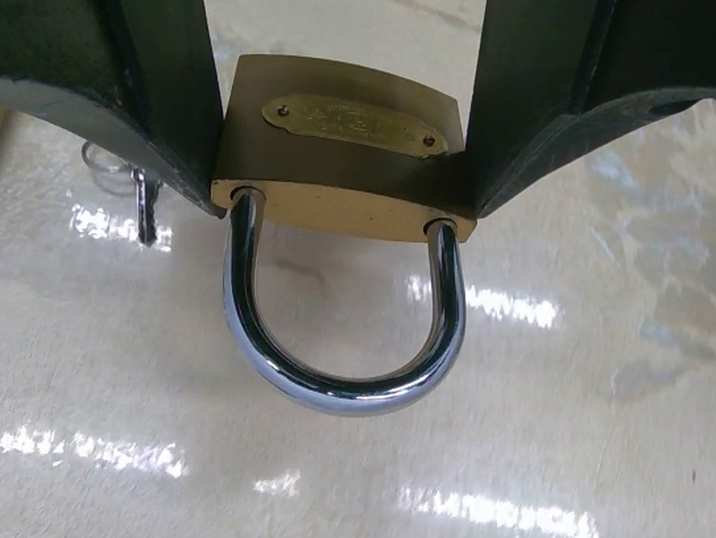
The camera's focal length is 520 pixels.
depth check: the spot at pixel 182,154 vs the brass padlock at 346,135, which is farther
the brass padlock at 346,135
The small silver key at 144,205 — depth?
approximately 17.5 cm
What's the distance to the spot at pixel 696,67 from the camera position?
approximately 5.0 cm
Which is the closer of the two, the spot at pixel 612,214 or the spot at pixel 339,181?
the spot at pixel 339,181
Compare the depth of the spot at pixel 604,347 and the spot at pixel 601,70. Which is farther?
the spot at pixel 604,347
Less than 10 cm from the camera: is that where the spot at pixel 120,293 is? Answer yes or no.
no
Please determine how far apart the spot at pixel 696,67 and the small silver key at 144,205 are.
approximately 16.4 cm
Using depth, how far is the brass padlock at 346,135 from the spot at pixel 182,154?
approximately 4.4 cm
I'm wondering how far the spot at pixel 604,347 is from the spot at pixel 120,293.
approximately 17.3 cm
